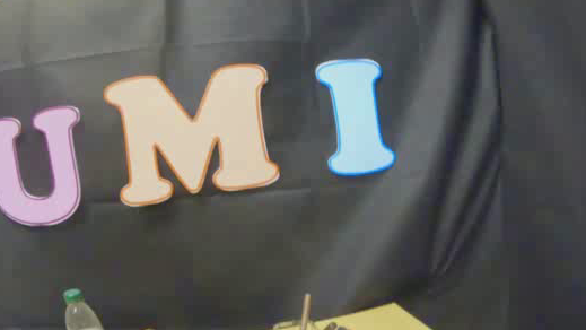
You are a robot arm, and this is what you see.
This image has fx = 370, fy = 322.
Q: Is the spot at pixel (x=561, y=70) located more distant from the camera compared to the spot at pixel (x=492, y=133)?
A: no
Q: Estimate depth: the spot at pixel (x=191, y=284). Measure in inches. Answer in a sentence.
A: The spot at pixel (x=191, y=284) appears at a camera distance of 31.3 inches.
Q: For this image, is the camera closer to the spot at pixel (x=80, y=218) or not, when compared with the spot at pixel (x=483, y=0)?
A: yes
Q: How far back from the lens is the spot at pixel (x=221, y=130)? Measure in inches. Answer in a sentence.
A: Measured from the camera, the spot at pixel (x=221, y=130) is 32.1 inches away.
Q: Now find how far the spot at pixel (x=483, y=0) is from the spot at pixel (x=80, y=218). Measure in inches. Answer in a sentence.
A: In the real scene, the spot at pixel (x=80, y=218) and the spot at pixel (x=483, y=0) are separated by 49.9 inches, point to point.
